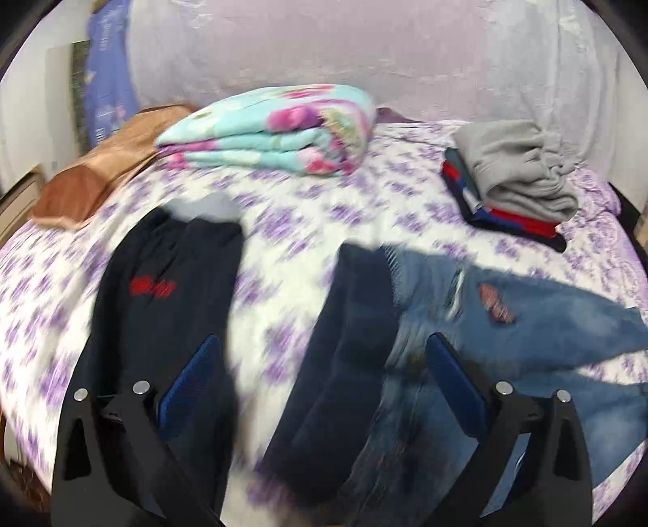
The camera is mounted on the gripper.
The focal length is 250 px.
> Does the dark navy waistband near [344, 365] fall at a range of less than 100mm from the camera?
nope
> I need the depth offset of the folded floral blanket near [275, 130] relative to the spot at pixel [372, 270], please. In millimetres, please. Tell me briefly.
Around 164mm deeper.
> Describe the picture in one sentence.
Two open gripper jaws are seen over a bed with a purple-flowered sheet, on which lie blue jeans, a dark garment with red lettering, a folded floral blanket, a brown cloth item and a stack of folded clothes.
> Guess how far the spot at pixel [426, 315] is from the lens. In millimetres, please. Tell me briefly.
Somewhere near 181mm.
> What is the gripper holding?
Nothing; its jaws are open.
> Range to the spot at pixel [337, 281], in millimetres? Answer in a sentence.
It's roughly 204mm from the lens.
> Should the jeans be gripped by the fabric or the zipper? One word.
Fabric
